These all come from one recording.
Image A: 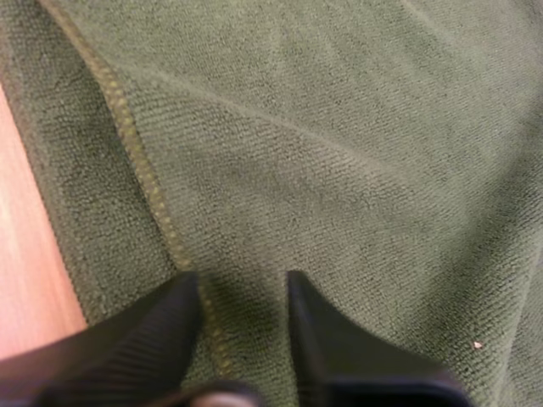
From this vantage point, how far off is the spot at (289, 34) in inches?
6.6 in
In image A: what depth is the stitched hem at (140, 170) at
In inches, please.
4.7 in
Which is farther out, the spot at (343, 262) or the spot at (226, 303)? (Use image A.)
The spot at (343, 262)
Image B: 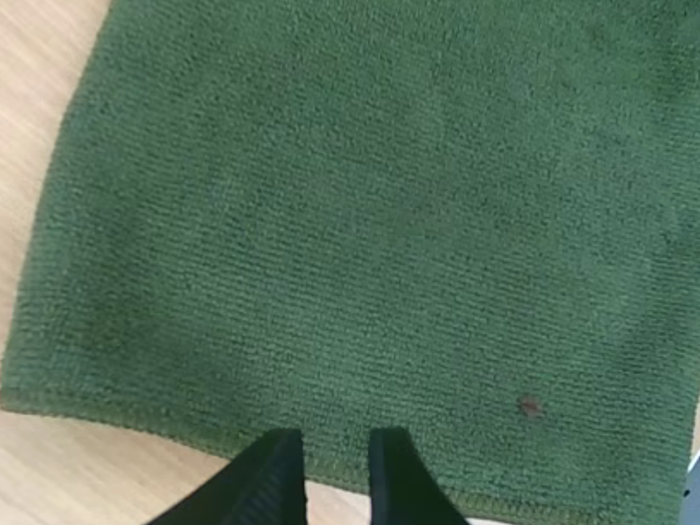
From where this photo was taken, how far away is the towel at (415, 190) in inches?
7.7 in
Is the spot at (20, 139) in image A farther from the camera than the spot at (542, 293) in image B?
No
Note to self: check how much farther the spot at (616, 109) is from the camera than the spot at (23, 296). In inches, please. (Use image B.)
1.8 in
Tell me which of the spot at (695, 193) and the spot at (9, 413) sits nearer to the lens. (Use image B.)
The spot at (9, 413)
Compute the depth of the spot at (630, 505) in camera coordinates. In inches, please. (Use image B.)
7.6 in
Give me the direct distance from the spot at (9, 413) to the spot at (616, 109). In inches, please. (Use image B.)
7.8 in
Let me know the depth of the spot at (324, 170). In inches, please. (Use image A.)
6.1 in
